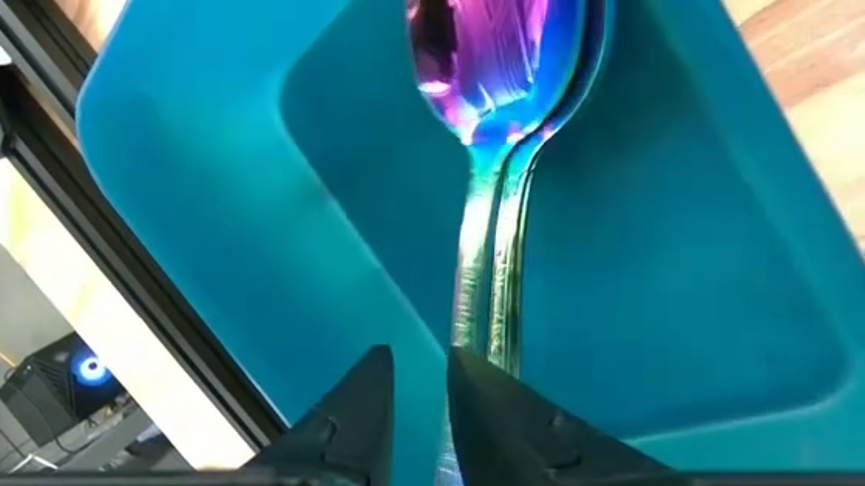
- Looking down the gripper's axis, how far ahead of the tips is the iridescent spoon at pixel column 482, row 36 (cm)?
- 1.9 cm
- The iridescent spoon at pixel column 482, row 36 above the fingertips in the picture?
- yes
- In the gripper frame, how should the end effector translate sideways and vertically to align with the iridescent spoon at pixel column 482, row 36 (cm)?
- 1.2 cm right / 6.8 cm up
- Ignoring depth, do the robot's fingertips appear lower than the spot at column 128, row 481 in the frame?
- no
